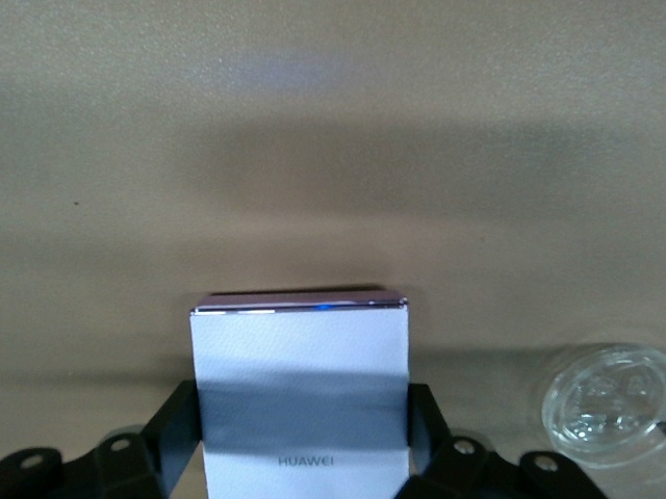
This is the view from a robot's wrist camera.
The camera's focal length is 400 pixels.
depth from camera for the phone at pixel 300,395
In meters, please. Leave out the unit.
0.139

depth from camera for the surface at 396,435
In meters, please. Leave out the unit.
0.142

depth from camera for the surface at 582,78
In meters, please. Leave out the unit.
0.131

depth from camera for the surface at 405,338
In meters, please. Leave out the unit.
0.137

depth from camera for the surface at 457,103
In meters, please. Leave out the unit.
0.132

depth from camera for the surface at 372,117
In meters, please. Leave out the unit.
0.131

